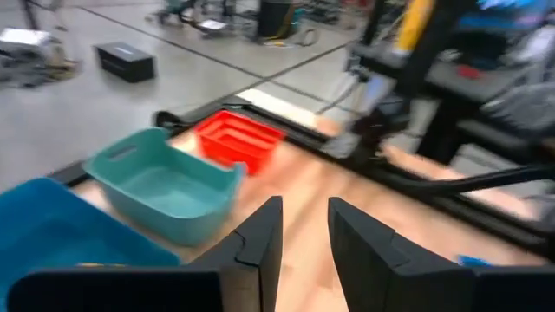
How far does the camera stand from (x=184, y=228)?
1.178ft

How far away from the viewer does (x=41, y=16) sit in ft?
10.387

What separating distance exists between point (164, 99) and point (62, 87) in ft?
2.682

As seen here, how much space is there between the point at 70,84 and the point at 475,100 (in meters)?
2.847

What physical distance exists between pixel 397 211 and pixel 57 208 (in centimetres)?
56.2

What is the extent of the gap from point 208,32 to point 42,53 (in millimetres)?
1968

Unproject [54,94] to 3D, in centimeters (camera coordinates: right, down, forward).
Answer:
(-179.0, -51.4, 220.2)

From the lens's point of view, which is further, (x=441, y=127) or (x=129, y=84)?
(x=129, y=84)

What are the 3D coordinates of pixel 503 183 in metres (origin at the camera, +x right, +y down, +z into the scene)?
(0.394, 0.043, 0.490)

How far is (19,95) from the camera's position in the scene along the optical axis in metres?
2.094

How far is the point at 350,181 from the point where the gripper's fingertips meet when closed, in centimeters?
50.2

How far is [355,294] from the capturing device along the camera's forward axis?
77mm

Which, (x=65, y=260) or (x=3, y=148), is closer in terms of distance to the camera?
(x=65, y=260)

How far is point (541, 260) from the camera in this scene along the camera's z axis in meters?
0.495

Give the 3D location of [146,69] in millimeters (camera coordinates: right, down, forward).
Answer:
(-1263, -841, 2634)

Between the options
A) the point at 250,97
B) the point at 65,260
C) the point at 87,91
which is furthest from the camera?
the point at 87,91

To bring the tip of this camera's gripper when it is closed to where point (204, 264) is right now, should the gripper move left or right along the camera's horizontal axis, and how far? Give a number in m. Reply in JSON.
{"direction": "left", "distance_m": 0.026}

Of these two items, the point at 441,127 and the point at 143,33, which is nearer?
the point at 441,127

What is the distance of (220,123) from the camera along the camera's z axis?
1.990 feet

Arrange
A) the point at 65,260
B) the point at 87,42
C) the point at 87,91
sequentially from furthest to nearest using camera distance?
1. the point at 87,42
2. the point at 87,91
3. the point at 65,260

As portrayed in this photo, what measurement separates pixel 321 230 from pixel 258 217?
1.331 feet

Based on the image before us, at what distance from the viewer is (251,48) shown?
3755mm

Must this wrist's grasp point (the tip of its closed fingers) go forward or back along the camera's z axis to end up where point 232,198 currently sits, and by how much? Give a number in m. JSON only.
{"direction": "forward", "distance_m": 0.308}

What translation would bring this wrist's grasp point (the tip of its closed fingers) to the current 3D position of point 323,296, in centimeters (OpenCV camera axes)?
(4.9, 16.7, 26.7)

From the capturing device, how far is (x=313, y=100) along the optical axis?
2.758 metres

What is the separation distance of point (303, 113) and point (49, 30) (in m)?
3.653

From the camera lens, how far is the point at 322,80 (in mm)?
3209
